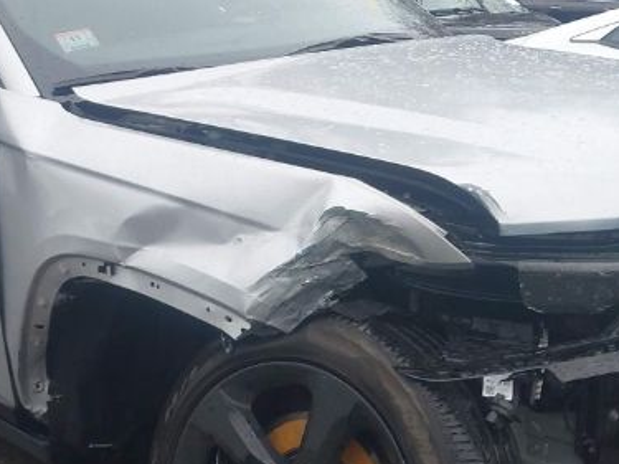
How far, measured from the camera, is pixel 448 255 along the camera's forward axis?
240cm

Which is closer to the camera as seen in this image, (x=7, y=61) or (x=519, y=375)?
(x=519, y=375)

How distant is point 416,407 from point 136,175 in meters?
0.88

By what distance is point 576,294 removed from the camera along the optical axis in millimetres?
2394

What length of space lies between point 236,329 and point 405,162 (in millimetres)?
517

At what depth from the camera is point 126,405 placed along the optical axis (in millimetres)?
3390

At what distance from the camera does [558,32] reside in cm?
703

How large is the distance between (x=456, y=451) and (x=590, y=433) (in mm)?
270

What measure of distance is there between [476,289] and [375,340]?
9.3 inches

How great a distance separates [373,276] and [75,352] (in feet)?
3.22

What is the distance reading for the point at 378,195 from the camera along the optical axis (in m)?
2.46

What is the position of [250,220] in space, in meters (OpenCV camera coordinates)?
(-0.13, -0.02, 2.65)

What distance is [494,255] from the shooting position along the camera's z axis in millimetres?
2450

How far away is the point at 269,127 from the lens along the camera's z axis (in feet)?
9.12

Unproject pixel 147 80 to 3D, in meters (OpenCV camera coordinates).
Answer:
(-0.44, -0.41, 3.31)

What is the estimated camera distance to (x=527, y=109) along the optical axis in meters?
2.87

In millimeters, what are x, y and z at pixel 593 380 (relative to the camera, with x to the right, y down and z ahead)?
(565, 298, 2459)

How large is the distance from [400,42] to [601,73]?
2.45 ft

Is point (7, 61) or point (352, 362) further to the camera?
point (7, 61)

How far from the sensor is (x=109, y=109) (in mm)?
3068
